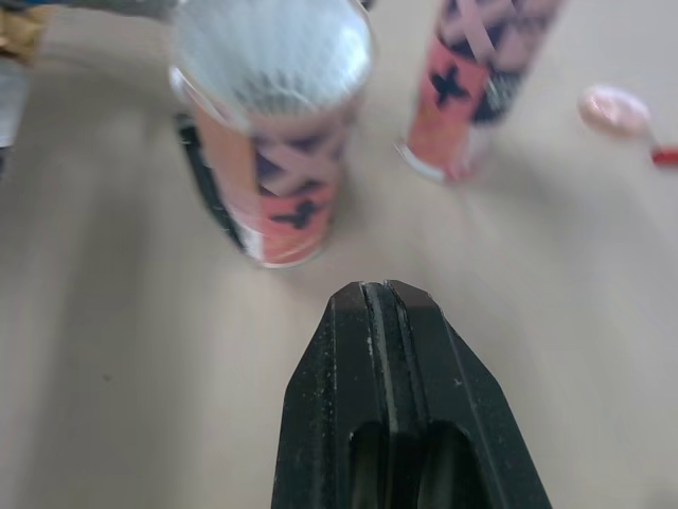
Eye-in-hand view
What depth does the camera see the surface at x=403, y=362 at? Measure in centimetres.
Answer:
6.5 centimetres
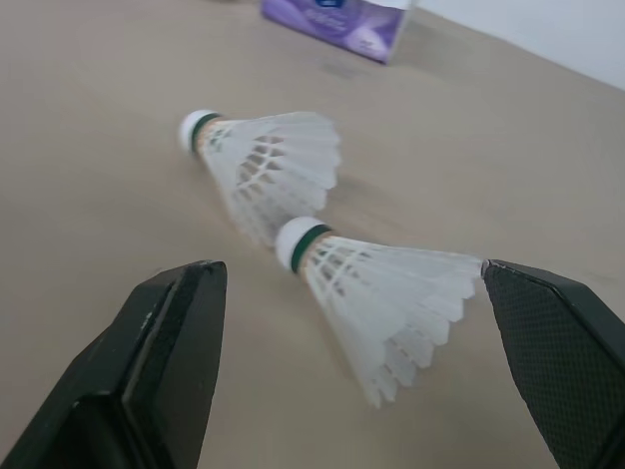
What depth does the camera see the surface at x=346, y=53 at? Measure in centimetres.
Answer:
35.6 centimetres
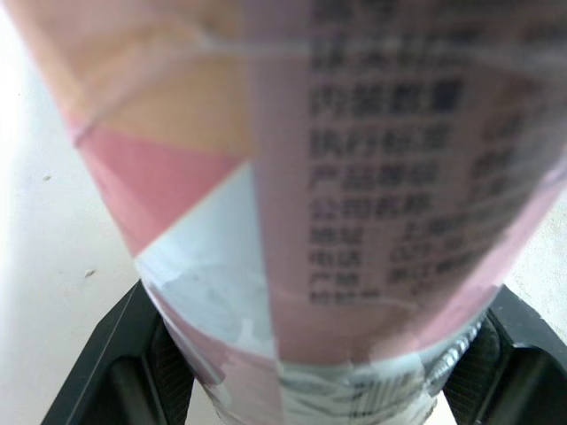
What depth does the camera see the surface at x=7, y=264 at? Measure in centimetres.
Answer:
12.7 centimetres
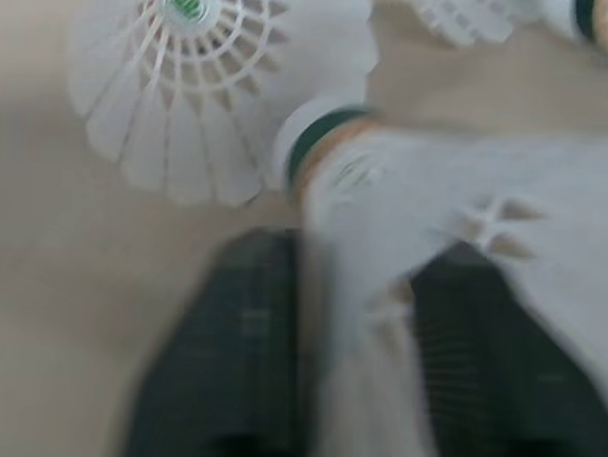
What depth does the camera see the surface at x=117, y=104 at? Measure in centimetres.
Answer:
14.5 centimetres
